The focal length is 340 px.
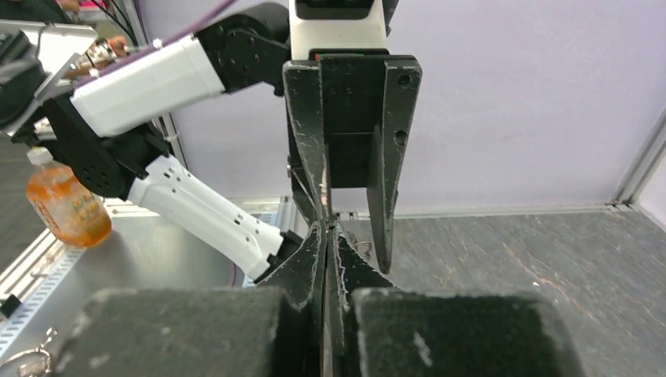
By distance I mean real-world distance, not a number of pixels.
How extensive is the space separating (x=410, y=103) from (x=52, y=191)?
669 millimetres

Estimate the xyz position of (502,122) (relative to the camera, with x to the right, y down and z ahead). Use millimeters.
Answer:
(350, -138, 692)

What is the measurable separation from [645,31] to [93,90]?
2.775 ft

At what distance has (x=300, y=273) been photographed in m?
0.09

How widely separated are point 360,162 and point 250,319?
0.21 meters

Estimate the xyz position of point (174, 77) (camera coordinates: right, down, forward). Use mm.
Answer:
(-144, -104, 311)

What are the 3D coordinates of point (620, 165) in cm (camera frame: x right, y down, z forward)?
(64.7, -5.5, 75.4)

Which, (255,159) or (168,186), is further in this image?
(255,159)

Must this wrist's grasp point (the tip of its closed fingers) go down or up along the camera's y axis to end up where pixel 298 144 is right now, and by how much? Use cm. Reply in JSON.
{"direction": "up", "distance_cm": 4.3}

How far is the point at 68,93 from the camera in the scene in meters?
0.35

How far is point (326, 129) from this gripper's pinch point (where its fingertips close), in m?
0.09

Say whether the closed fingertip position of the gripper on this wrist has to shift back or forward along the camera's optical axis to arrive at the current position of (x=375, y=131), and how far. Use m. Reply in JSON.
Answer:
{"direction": "forward", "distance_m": 0.063}

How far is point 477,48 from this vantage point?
60.6 centimetres

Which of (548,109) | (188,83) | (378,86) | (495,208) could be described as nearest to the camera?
(378,86)

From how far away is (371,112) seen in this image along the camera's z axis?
0.21 metres

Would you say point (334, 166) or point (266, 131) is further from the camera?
point (266, 131)

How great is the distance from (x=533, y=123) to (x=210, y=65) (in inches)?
25.88

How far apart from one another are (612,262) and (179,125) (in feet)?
2.86

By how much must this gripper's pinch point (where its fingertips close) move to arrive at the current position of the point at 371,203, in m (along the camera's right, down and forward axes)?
(0.028, -0.008, 0.072)

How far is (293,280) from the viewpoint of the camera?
0.272ft

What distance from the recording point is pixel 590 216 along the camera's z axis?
71.9 centimetres

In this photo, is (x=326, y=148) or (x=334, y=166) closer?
(x=326, y=148)

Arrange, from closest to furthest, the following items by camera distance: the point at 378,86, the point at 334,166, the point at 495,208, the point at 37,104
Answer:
the point at 378,86 < the point at 334,166 < the point at 37,104 < the point at 495,208

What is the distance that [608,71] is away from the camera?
63.0 centimetres

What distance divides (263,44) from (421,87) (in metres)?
0.45

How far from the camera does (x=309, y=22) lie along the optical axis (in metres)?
0.20

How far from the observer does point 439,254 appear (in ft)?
2.11
